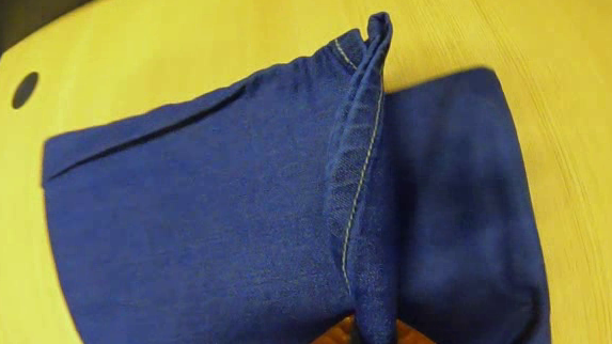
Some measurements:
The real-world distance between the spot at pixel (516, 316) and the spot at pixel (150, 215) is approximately 24.3 cm.
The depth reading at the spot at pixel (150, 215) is 21.6 cm.
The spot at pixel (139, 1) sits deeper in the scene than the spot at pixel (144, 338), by 14.1 cm.
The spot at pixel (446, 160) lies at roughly 19.6 cm from the camera.
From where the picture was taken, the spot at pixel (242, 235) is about 19.7 cm away.
